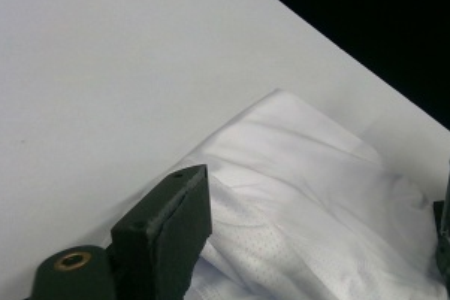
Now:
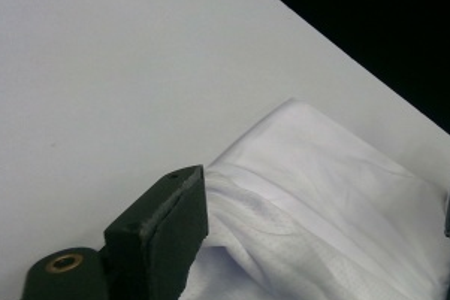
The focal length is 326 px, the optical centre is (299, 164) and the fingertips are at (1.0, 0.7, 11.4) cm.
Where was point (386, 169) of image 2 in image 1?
[364, 153]
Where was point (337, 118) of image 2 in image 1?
[318, 105]
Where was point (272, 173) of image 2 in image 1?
[250, 162]
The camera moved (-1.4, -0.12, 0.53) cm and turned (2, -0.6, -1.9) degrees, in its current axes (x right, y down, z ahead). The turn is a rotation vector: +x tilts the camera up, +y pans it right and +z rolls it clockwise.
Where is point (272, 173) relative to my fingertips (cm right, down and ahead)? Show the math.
Same point in image 1: (250, 162)
Lens distortion: small
With the camera's turn undone = (250, 162) rotated by (-2, 0.6, 1.9) degrees = (253, 172)
Shift in x = 253 - 272 = -19 px
Pixels from centre = 253 - 299 = -46 px
Depth = (focal length · move right - pixels from centre · move ahead) / shift = (326 · (-1.4) - (-46) · 0.53) / (-19) = (-456.4 - (-24.38)) / (-19) = -432.02 / (-19) = 22.7 cm
Right of the camera = (x - centre x) · depth / focal length = (272 - 299) · 22.7 / 326 = -1.9 cm
Down from the camera = (y - centre y) · depth / focal length = (173 - 164) · 22.7 / 326 = 0.6 cm
From the fingertips = (right, down, depth) - fingertips = (-1.9, 0.6, 22.7) - (1.0, 0.7, 11.4) = (-2.9, -0.1, 11.3) cm
Between the fingers? no
